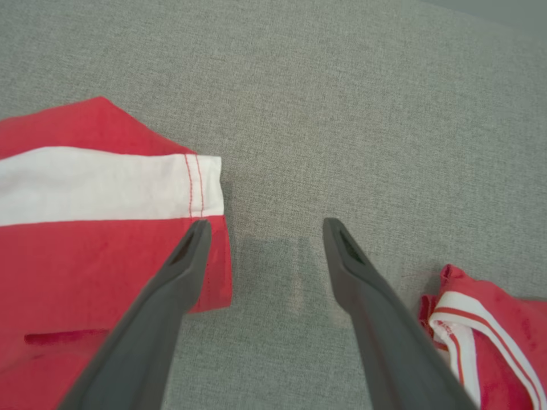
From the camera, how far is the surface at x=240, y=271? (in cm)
17.7
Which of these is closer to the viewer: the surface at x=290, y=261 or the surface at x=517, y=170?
surface at x=290, y=261
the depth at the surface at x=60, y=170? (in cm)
11.7
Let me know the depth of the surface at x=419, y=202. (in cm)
20.1
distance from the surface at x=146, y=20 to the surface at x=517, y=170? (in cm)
30.0
